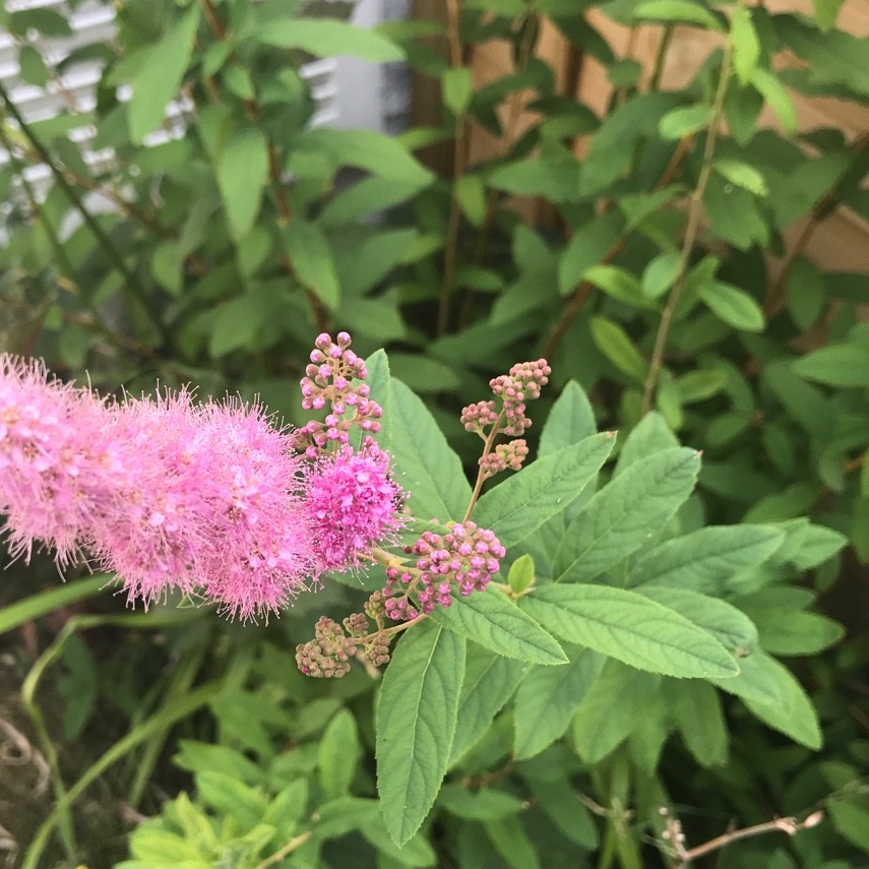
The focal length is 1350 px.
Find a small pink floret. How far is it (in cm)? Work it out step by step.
Position in the image: (351, 505)
Opposite edges: (333, 570), (370, 440)
Size in pixels = sqrt((370 - 333)^2 + (570 - 440)^2) = 135 px
Actual size: about 2.4 cm
Distance = focal length * actual size / size in pixels = 1350 * 2.4 / 135 = 24.0 cm
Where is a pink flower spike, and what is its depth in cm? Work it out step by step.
Position in the image: (252, 513)
Opposite edges: (241, 404), (260, 614)
Size in pixels = sqrt((260 - 241)^2 + (614 - 404)^2) = 211 px
Actual size: about 3.9 cm
Distance = focal length * actual size / size in pixels = 1350 * 3.9 / 211 = 25.0 cm
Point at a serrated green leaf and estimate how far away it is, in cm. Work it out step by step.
Position in the image: (416, 724)
Opposite edges: (398, 844), (433, 624)
Size in pixels = sqrt((433 - 398)^2 + (844 - 624)^2) = 223 px
Actual size: about 4.3 cm
Distance = focal length * actual size / size in pixels = 1350 * 4.3 / 223 = 26.0 cm
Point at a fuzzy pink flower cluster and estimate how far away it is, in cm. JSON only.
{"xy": [170, 484], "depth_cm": 24.1}
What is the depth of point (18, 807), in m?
0.60
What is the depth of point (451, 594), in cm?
26.5
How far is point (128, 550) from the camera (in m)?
0.24
